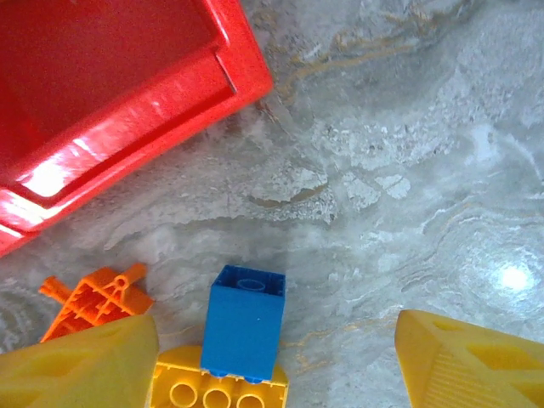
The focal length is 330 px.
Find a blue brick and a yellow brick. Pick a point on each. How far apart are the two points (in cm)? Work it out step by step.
Blue brick: pixel (245, 323), depth ≈ 14.0 cm
Yellow brick: pixel (217, 387), depth ≈ 15.3 cm
Offset across the image ≈ 3.7 cm
Depth offset = 15.3 - 14.0 = 1.3 cm
Distance = sqrt(offset across the image^2 + depth offset^2) = sqrt(3.7^2 + 1.3^2) = 3.9 cm
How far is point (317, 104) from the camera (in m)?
0.161
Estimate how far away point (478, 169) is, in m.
0.160
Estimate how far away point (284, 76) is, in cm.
16.0
